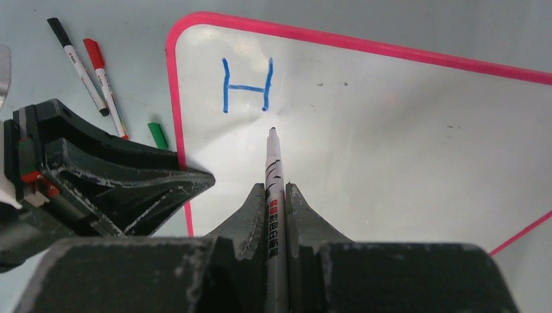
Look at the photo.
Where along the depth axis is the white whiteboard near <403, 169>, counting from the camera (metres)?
about 0.233m
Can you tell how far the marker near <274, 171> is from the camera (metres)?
about 0.137m
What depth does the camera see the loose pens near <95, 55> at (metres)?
about 0.358m
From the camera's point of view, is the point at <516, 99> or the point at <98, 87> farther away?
the point at <98, 87>
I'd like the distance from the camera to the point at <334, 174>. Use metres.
about 0.240m
